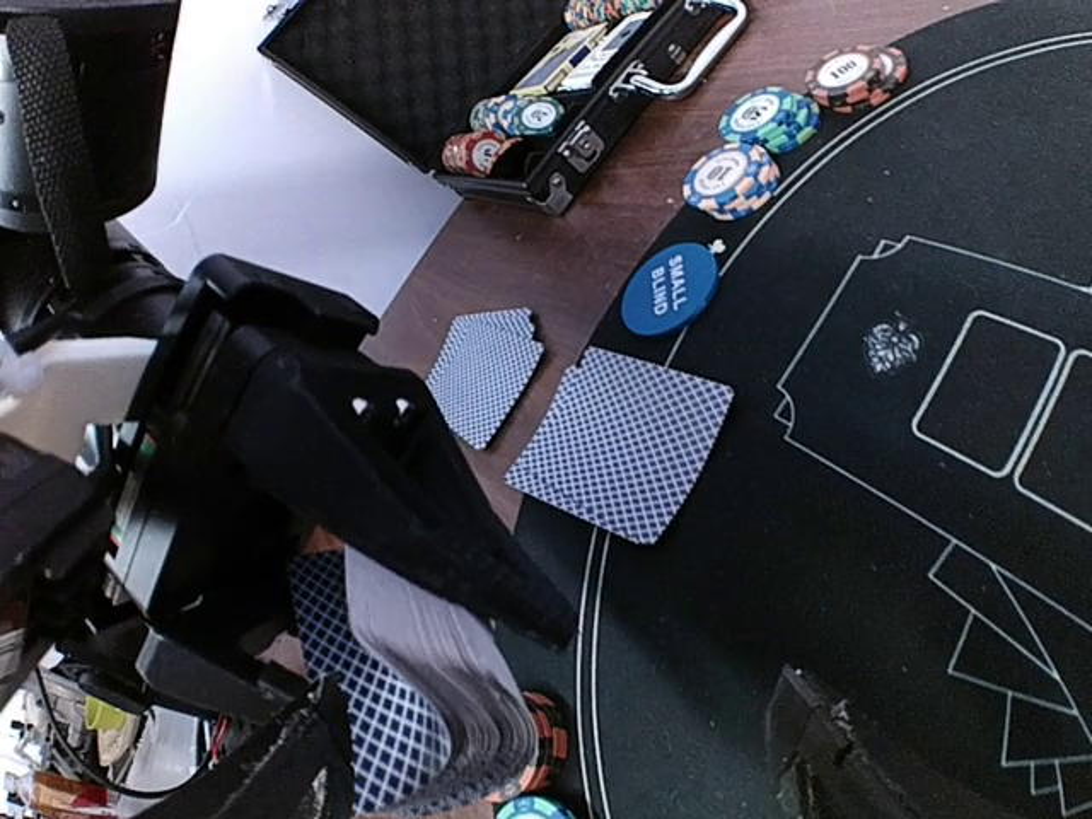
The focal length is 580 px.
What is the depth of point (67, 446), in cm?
8.2
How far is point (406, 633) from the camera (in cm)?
9.0
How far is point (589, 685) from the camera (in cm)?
18.2
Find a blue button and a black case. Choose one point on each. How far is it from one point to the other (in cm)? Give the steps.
Blue button: pixel (673, 289), depth ≈ 24.1 cm
Black case: pixel (403, 67), depth ≈ 46.4 cm
Difference across the image ≈ 32.6 cm
Depth difference = 46.4 - 24.1 = 22.3 cm
Total distance = sqrt(difference across the image^2 + depth difference^2) = sqrt(32.6^2 + 22.3^2) = 39.5 cm
